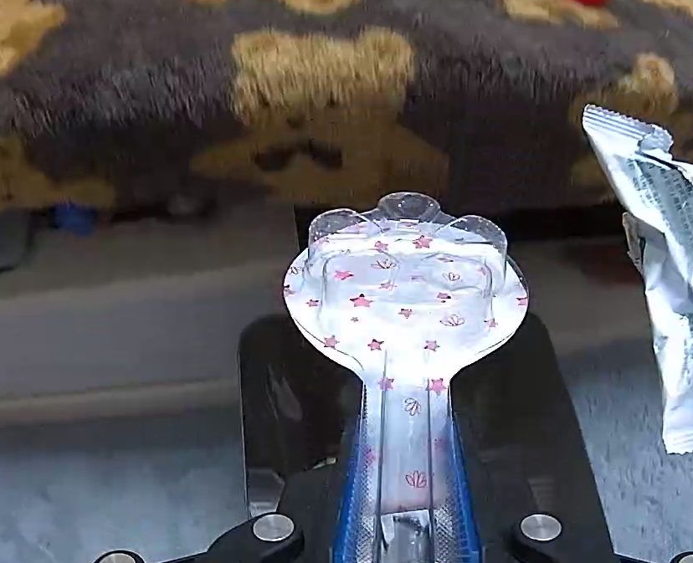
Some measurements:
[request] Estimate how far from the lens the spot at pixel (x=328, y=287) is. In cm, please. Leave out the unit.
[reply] 14.2
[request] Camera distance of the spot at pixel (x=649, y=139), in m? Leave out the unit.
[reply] 0.162
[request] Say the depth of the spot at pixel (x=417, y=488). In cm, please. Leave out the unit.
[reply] 9.4
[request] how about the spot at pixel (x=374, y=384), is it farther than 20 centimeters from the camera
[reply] no
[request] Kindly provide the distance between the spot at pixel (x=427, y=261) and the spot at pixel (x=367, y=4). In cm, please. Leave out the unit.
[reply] 14.6
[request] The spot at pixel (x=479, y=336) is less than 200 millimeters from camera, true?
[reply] yes
